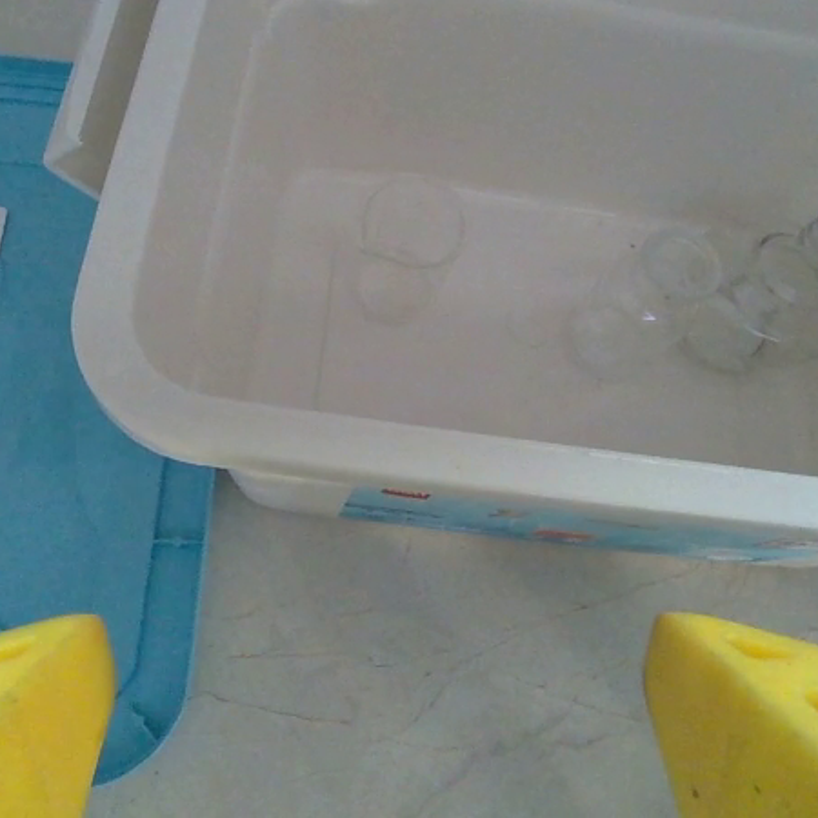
From the fingertips, how far forward (along the gripper axis) is the white bin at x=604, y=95 in cm? Leave out the unit. -> 28.1
What's the horizontal offset of the white bin from the tool tip in this view in cm? Leave out the unit. Count left as positive. -> -10.5
need the TCP aimed at the white bin, camera frame up or down? -> up
